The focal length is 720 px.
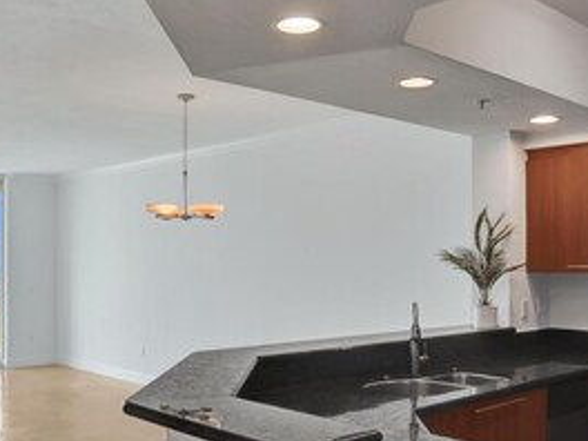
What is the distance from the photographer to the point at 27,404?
7.44m

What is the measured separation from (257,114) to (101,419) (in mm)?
3261

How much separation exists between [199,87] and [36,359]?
6727 mm

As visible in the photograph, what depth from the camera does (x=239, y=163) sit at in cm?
745

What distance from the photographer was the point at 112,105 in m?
5.78

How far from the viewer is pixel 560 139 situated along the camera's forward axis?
15.1 feet

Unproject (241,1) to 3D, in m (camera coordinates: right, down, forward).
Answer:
(-0.17, -0.71, 2.37)

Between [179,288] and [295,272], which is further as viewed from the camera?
[179,288]

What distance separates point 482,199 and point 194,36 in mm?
2609

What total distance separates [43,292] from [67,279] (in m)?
0.46

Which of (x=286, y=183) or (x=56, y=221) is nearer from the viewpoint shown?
(x=286, y=183)

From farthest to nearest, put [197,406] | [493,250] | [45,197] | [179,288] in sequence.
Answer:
[45,197] > [179,288] > [493,250] > [197,406]

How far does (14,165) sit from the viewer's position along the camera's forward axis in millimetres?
9388

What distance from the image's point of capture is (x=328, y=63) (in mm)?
3098

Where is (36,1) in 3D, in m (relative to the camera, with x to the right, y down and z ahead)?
(-1.26, -1.06, 3.50)

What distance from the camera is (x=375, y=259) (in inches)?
235

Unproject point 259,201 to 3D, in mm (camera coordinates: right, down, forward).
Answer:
(-354, -180, 7167)

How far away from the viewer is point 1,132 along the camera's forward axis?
22.7 feet

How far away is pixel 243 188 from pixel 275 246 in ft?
2.56

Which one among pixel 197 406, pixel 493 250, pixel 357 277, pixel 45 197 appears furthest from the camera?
pixel 45 197

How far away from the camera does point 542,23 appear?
3.62 meters

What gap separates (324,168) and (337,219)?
19.8 inches

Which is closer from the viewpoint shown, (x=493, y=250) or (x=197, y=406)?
(x=197, y=406)
